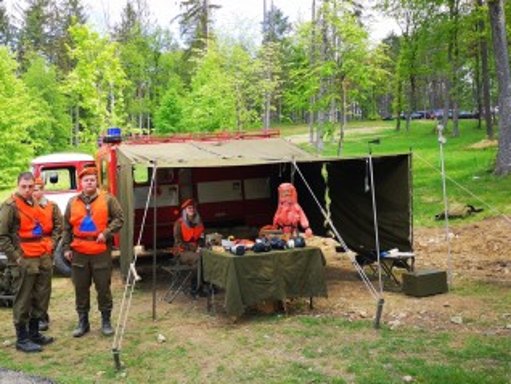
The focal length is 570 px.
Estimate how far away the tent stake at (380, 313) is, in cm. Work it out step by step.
Opposite edges: (381, 297), (376, 328)
True span ~ 36.4 cm
Span in pixels = sqrt((381 - 376)**2 + (328 - 297)**2) = 31 px
Distance from the camera = focal length * true span / span in pixels = 570 * 36.4 / 31 = 669.3 cm
